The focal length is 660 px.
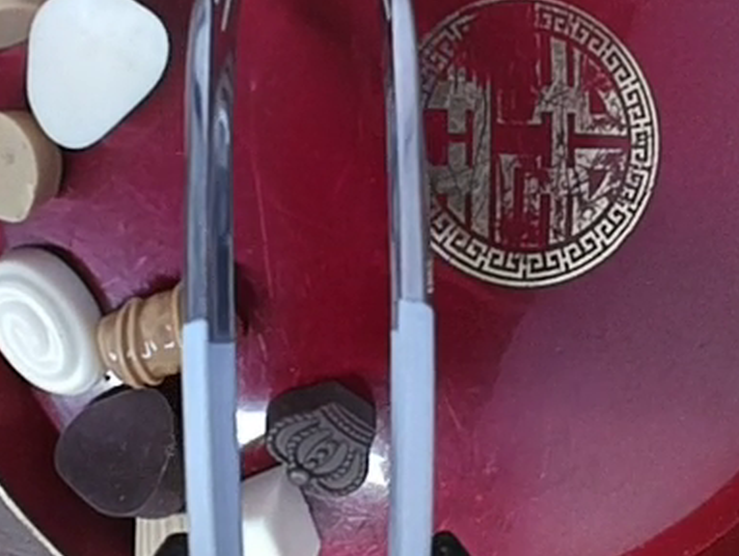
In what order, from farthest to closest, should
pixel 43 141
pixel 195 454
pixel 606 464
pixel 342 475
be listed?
pixel 606 464
pixel 342 475
pixel 43 141
pixel 195 454

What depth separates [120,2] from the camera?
0.392 feet

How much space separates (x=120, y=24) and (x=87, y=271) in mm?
60

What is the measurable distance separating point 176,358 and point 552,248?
0.092 m

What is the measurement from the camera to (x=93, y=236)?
0.477 feet

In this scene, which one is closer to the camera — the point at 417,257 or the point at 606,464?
the point at 417,257

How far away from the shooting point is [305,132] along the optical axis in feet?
0.478

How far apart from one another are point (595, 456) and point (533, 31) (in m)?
0.112

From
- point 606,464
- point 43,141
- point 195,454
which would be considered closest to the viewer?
point 195,454

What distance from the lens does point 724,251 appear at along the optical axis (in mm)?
162

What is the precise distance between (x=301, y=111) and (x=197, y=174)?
6.5 centimetres

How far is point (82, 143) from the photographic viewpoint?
0.414 feet

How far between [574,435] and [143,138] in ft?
0.435

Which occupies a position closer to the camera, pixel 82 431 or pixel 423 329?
pixel 423 329

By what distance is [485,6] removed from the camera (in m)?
0.144

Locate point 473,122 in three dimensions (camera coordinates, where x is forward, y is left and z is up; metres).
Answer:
(0.149, -0.025, 0.036)

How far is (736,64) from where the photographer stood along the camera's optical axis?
5.99 inches

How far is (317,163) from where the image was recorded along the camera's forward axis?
14.7 centimetres

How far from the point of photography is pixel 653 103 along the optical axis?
0.152 m

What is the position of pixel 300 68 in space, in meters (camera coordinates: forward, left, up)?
(0.143, 0.015, 0.047)

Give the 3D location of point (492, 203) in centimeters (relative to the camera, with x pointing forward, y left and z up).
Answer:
(15.3, -2.9, 1.7)

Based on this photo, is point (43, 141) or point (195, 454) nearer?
point (195, 454)

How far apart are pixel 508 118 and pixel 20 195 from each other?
0.370 feet
